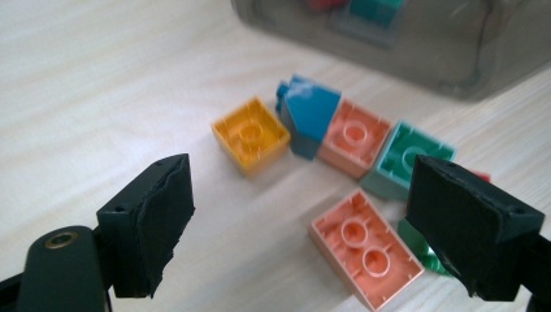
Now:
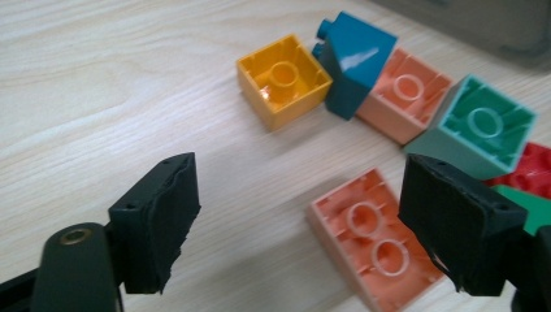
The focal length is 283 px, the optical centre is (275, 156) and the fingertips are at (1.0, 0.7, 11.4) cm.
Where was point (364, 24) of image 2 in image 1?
[312, 85]
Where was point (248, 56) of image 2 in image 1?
[220, 118]
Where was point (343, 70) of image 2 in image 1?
[297, 126]
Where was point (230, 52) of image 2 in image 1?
[208, 111]
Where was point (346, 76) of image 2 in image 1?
[300, 130]
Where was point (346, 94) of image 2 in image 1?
[304, 142]
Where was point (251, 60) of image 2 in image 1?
[222, 122]
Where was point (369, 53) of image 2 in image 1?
[317, 111]
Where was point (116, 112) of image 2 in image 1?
[115, 171]
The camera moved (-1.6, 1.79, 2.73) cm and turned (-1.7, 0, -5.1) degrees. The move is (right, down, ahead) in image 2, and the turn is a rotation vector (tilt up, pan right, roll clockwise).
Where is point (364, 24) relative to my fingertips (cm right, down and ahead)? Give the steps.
Same point in image 1: (312, 85)
Lens distortion: small
With the camera's turn undone = (312, 85) rotated by (1.7, 0, 5.1) degrees = (319, 80)
Parallax in y = 80 - 24 = 56 px
Pixels from centre = 80 - 156 = -76 px
Depth = (focal length * move down - pixels from centre * move ahead) / parallax = (283 * 1.79 - (-76) * 2.73) / 56 = (506.57 - (-207.48)) / 56 = 714.05 / 56 = 12.8 cm
Right of the camera = (x - centre x) * depth / focal length = (364 - 275) * 12.8 / 283 = 4.0 cm
Down from the camera = (y - centre y) * depth / focal length = (24 - 156) * 12.8 / 283 = -6.0 cm
From the fingertips = (right, down, depth) - fingertips = (4.0, -6.0, 12.8) - (1.0, 0.7, 11.4) = (3.0, -6.7, 1.4) cm
Would the fingertips close on that exact spot? no
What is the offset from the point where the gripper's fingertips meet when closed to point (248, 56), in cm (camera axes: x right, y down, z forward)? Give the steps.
Same point in image 1: (220, 118)
Lens distortion: small
With the camera's turn undone = (220, 118) rotated by (1.7, 0, 5.1) degrees = (224, 105)
Parallax in y = 105 - 56 = 49 px
Pixels from centre = 105 - 156 = -51 px
Depth = (focal length * move down - pixels from centre * move ahead) / parallax = (283 * 1.79 - (-51) * 2.73) / 49 = (506.57 - (-139.23)) / 49 = 645.8 / 49 = 13.2 cm
Right of the camera = (x - centre x) * depth / focal length = (248 - 275) * 13.2 / 283 = -1.3 cm
Down from the camera = (y - centre y) * depth / focal length = (56 - 156) * 13.2 / 283 = -4.7 cm
From the fingertips = (right, down, depth) - fingertips = (-1.3, -4.7, 13.2) - (1.0, 0.7, 11.4) = (-2.3, -5.4, 1.8) cm
Would the fingertips close on that exact spot? no
